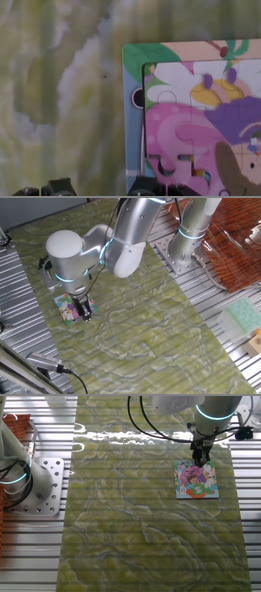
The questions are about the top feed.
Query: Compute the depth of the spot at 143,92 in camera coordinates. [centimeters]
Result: 26.8 cm, roughly.
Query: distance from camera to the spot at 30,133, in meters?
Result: 0.273 m, roughly.
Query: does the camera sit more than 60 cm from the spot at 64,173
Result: No.
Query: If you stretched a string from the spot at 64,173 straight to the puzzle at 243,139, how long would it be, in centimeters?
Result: It comes to 11.8 cm.
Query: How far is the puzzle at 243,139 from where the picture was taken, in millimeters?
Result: It's about 268 mm away.
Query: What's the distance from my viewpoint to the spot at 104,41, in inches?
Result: Roughly 10.6 in.
